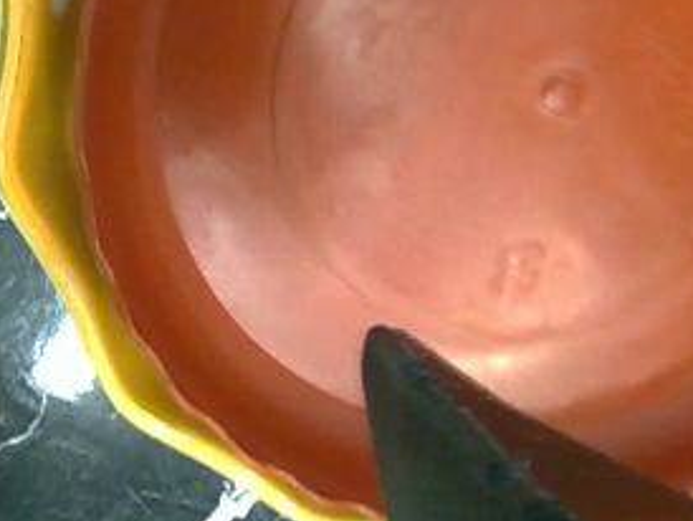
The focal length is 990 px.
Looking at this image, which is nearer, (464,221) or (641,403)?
(464,221)

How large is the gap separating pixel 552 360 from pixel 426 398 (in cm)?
10.2

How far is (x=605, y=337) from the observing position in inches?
8.27

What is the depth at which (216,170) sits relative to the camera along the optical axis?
0.17 m

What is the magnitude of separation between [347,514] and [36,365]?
8.6 centimetres

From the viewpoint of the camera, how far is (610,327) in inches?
8.25

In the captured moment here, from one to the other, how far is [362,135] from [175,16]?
0.04 meters

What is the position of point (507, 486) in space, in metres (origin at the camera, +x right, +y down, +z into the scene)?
(0.014, 0.020, 0.089)

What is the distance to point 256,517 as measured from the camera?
26.9 cm

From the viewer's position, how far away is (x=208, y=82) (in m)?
0.17

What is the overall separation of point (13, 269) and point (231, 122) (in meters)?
0.08

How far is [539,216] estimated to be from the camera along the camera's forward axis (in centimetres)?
19.5

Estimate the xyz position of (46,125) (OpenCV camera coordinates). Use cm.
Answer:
(-4.8, -2.2, 15.4)

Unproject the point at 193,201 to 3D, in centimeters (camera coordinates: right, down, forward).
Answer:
(-2.7, -1.1, 17.3)

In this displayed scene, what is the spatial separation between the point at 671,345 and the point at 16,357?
5.78 inches

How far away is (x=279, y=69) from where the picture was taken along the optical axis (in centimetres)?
16.9

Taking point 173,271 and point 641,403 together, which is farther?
point 641,403

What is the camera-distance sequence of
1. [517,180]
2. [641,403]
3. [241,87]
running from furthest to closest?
[641,403]
[517,180]
[241,87]

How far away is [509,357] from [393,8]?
77 millimetres

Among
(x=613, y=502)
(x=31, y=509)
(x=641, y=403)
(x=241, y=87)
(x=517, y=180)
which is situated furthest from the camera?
(x=31, y=509)

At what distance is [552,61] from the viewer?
7.14 inches

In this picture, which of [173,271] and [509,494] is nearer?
[509,494]

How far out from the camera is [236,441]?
0.18 meters
